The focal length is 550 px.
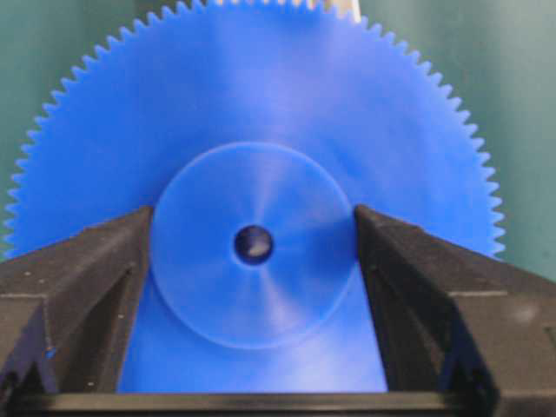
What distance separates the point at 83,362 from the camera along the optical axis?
12.0 cm

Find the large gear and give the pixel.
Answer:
[253,174]
